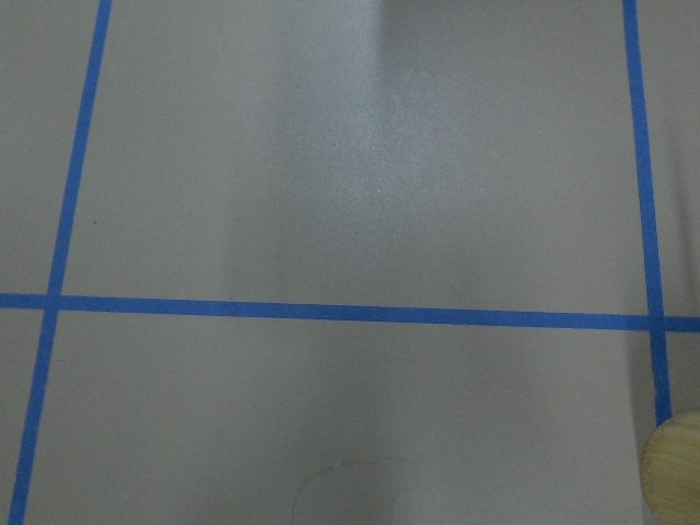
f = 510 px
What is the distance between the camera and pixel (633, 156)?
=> 350mm
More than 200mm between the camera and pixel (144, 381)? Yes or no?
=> yes
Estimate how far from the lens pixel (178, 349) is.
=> 333mm
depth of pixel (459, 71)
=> 368mm
